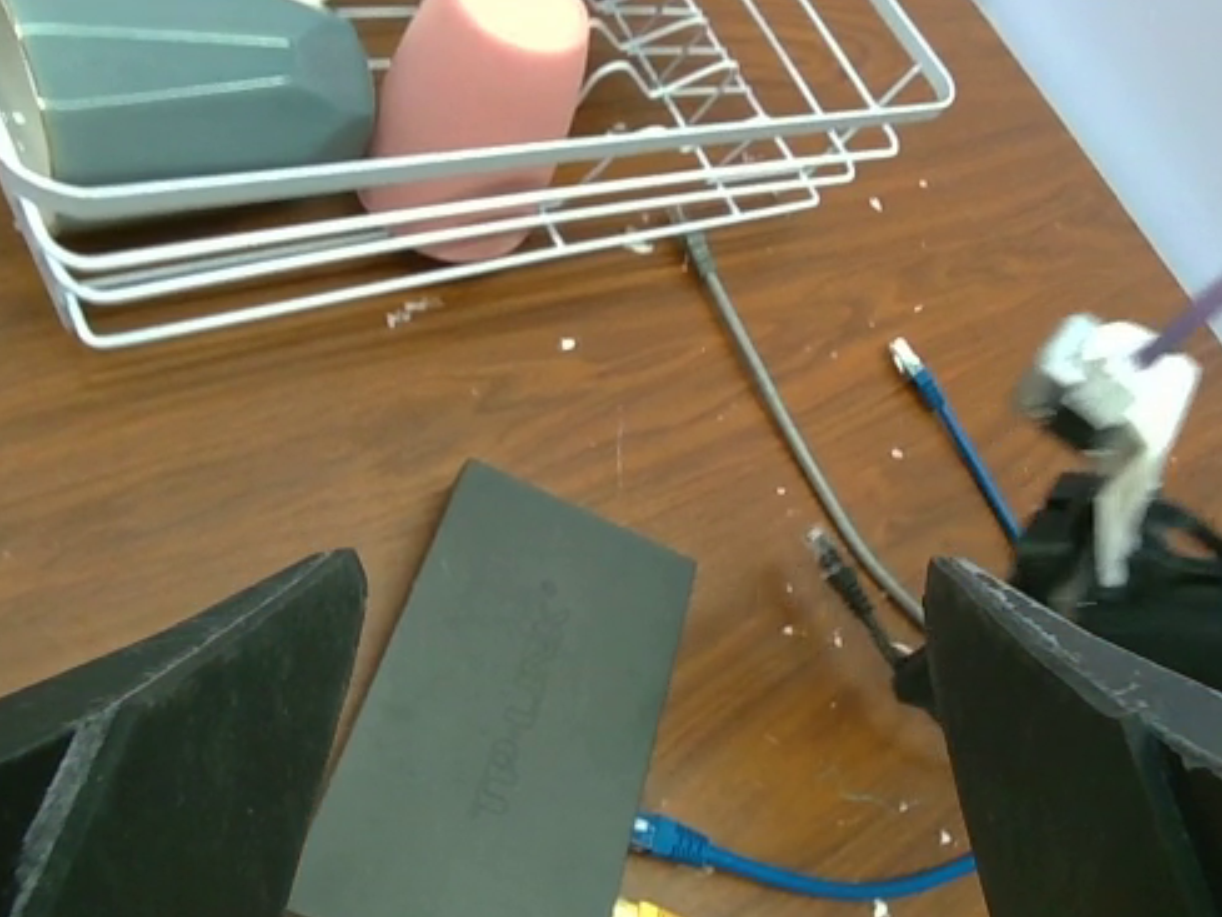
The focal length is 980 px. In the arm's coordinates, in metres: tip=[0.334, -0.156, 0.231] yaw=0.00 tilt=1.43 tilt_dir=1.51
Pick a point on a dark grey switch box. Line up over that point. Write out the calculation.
Dark grey switch box: at (468, 833)
Spot straight below the gripper: (388, 810)
Offset right in the image ≈ 0.026 m
Offset up in the image ≈ -0.004 m
Image right, in the arm's axes = (cos(yaw), sin(yaw)) = (cos(0.00), sin(0.00)) = (1.000, 0.000)
Image up, in the arm's axes = (-sin(yaw), cos(yaw)) = (0.000, 1.000)
Move = offset right × image right + offset up × image up = 0.026 × (1.000, 0.000) + (-0.004) × (0.000, 1.000) = (0.026, -0.004) m
Target = tip + move = (0.334, -0.156) + (0.026, -0.004) = (0.360, -0.160) m
Distance to move = √(0.026² + (-0.004)²) = 0.026 m
Already lined up (within 0.02 m)? 0.026 ≥ 0.02, so no
